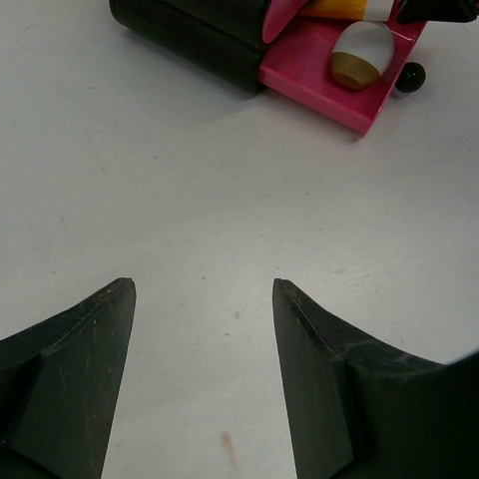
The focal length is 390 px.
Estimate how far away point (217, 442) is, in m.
0.31
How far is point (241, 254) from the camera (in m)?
0.37
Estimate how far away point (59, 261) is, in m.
0.37
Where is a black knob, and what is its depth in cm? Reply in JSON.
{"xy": [410, 78], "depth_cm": 40.4}
